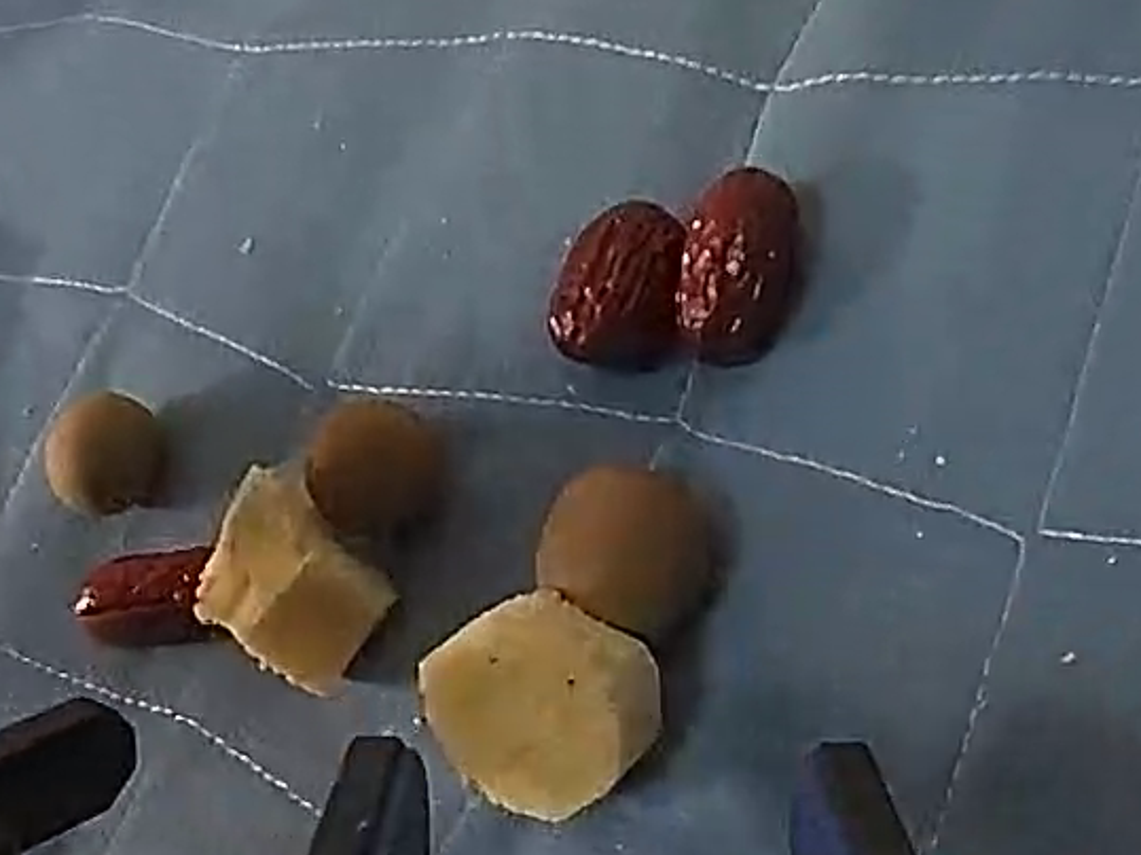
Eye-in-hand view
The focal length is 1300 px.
The gripper's maximum opening is 4 centimetres. Is the round brown fruit at (623, 549) too wide to go between the fingers? True or false? false
quick one: in the image, would the round brown fruit at (623, 549) go down or up to get to the pale chunk at (540, 701)? down
Estimate the width of the pale chunk at (540, 701): is it above 5 centimetres? True or false? false
